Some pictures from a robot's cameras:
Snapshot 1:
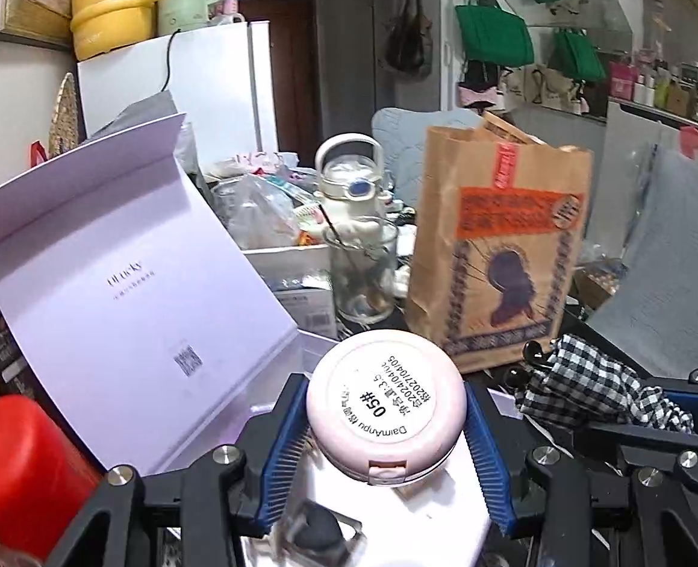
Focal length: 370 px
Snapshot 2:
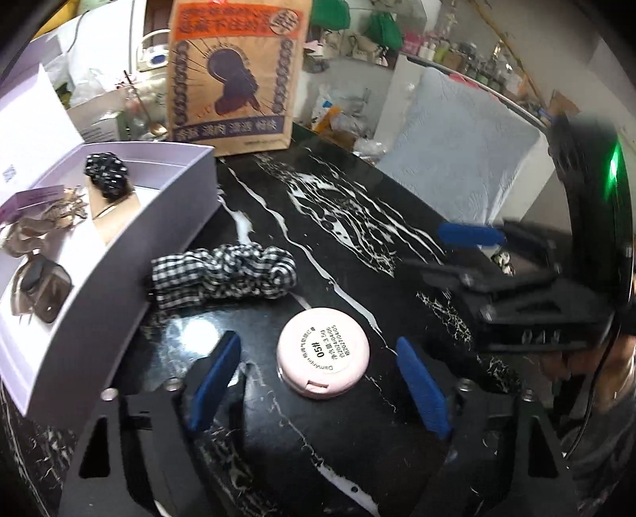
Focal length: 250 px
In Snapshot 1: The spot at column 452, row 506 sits 244mm from the camera.
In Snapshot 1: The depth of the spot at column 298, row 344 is 361mm.
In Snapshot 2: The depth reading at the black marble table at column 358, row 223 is 223mm.
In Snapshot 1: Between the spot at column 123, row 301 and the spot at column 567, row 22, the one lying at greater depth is the spot at column 567, row 22.
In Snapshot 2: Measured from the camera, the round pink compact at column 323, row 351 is 119mm away.
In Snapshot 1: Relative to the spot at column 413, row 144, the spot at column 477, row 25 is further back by 605mm.
